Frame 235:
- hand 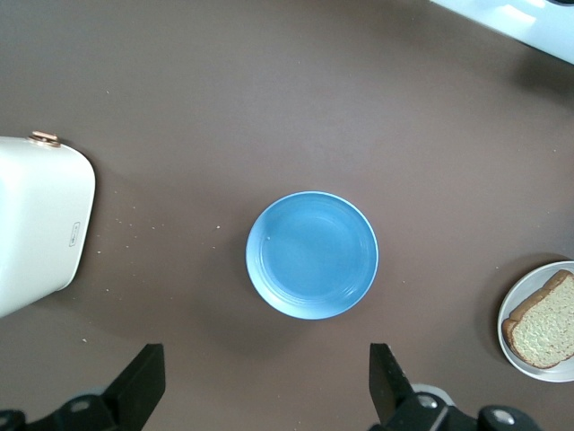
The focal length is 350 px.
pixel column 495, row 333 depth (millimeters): 561
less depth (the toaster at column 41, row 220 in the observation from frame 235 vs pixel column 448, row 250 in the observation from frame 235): toaster at column 41, row 220 in the observation from frame 235
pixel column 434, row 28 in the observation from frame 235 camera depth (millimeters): 488
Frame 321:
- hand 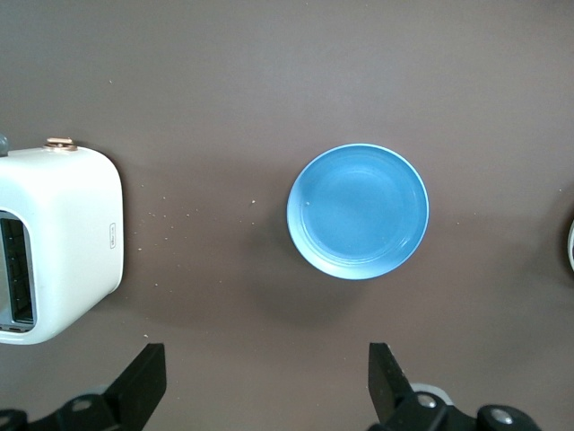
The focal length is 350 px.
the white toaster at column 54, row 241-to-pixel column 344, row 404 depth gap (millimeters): 229
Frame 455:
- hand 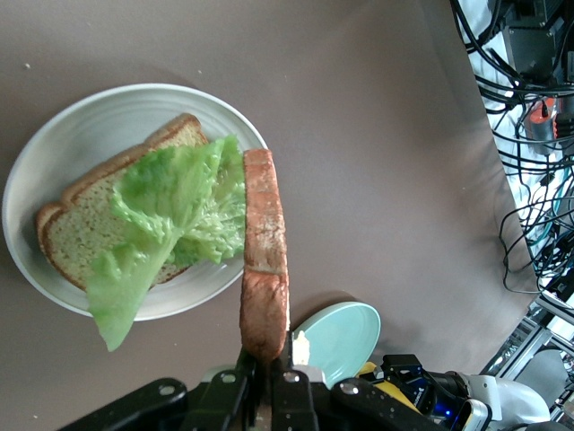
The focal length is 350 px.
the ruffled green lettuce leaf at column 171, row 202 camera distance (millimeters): 253
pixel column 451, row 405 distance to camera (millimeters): 500
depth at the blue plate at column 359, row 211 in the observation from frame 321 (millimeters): 509
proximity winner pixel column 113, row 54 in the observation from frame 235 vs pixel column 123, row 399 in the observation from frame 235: pixel column 123, row 399 in the observation from frame 235
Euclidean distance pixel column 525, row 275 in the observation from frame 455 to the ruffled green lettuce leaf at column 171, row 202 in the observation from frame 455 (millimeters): 1030
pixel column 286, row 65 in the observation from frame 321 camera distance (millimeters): 465
